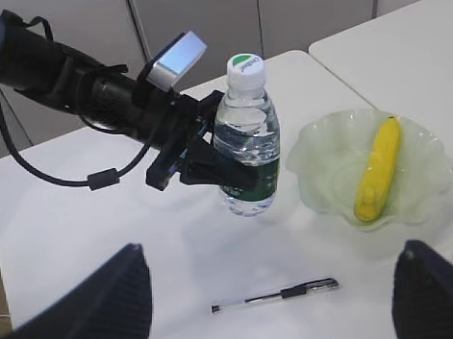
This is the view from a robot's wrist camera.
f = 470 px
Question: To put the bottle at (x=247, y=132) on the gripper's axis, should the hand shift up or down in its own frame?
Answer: down

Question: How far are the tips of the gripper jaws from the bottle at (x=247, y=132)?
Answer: 13.8 in

